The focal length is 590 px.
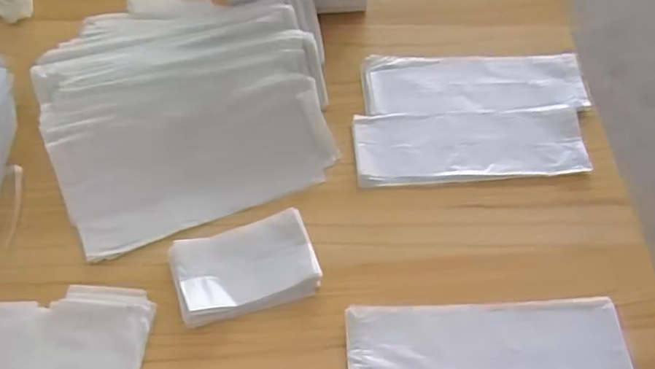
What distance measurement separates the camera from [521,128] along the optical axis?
636 millimetres

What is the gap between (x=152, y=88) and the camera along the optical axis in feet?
1.934

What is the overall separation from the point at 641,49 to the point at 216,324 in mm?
1518

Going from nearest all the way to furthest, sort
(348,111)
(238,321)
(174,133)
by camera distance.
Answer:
(238,321) < (174,133) < (348,111)

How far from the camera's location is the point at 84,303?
1.730 feet

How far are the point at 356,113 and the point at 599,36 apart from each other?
1339 mm

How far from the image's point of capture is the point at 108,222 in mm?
562

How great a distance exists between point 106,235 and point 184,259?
0.083m

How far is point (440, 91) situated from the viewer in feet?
2.154

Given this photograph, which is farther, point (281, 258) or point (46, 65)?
point (46, 65)

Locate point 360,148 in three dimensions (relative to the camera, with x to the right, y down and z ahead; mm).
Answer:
(35, -38, 619)

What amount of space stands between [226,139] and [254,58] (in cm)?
8.9

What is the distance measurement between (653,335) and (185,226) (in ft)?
1.446

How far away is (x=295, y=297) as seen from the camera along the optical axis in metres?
0.535

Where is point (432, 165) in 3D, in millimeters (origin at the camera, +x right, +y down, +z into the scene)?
(110, -20, 615)

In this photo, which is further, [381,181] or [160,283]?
[381,181]

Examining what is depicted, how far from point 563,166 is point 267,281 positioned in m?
0.326

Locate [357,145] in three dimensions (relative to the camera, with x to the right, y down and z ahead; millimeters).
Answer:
(32, -41, 622)

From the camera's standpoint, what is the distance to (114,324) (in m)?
0.517

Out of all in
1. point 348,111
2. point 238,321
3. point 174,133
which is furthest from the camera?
point 348,111

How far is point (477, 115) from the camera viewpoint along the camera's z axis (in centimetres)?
64.1

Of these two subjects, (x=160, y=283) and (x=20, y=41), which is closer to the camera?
(x=160, y=283)

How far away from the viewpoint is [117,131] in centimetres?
57.1
